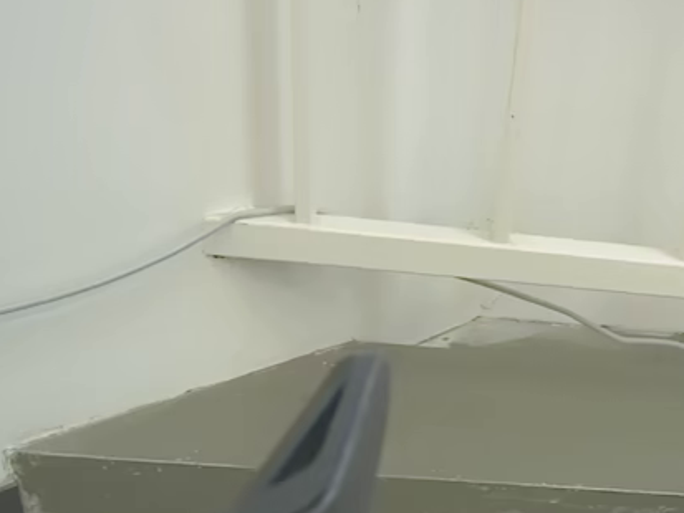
the spot at pixel (297, 53) camera depth:
76 centimetres.
the spot at pixel (70, 419)/the spot at pixel (588, 161) closer to camera:
The spot at pixel (70, 419).
the spot at pixel (159, 58) range from camera:
72 centimetres.
the spot at pixel (252, 52) distance from lens:
76 centimetres.
